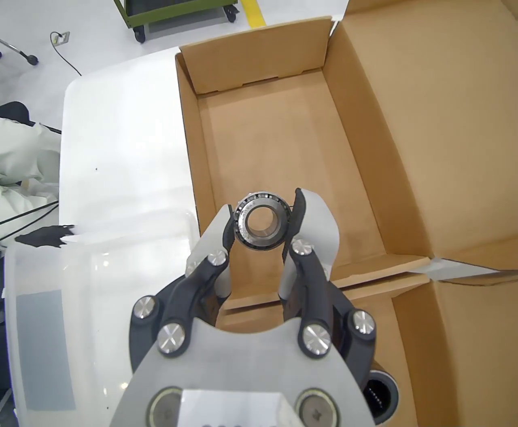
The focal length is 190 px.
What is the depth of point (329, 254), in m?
0.09
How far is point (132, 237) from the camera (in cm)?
26.0
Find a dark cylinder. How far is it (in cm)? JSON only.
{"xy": [380, 392], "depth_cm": 15.1}
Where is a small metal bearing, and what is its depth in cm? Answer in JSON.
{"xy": [267, 239], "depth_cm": 12.3}
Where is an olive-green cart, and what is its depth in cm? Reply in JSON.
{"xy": [137, 13], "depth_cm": 95.1}
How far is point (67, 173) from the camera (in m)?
0.29
